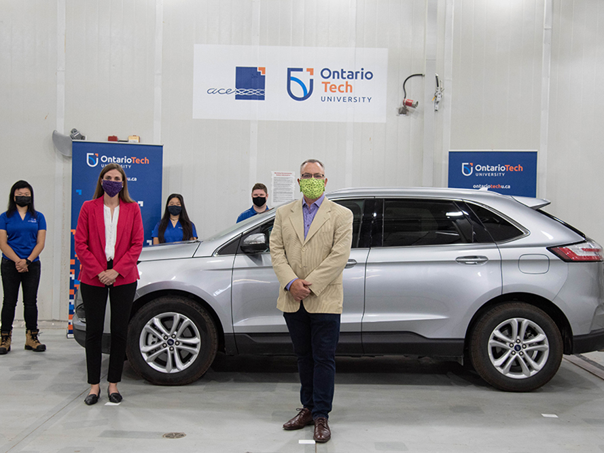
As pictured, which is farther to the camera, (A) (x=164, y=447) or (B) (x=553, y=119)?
(B) (x=553, y=119)

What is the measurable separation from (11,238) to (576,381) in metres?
5.79

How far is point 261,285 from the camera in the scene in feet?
14.2

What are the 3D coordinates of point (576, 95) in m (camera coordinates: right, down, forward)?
(3.72, -1.78, 7.14)

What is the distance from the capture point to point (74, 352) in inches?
228

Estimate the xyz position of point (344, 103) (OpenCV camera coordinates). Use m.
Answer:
(0.59, -1.69, 7.29)

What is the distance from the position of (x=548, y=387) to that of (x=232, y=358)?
9.92ft

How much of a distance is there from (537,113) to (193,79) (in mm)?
4715

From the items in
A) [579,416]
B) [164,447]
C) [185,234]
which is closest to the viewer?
[164,447]

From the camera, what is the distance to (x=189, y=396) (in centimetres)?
423

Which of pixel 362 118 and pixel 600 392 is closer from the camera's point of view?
pixel 600 392

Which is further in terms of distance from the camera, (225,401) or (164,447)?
(225,401)

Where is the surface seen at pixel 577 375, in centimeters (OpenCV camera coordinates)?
(263, 142, 502)

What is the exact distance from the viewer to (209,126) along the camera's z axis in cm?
728

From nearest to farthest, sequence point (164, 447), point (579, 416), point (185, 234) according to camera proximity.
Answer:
point (164, 447), point (579, 416), point (185, 234)

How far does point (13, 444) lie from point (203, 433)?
112 centimetres

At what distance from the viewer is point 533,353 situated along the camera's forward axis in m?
4.31

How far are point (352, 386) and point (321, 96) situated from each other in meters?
4.17

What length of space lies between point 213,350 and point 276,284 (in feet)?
2.51

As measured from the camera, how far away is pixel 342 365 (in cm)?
527

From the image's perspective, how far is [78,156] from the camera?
6.43m

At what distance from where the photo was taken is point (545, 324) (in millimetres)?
4266

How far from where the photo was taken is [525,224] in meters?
4.40
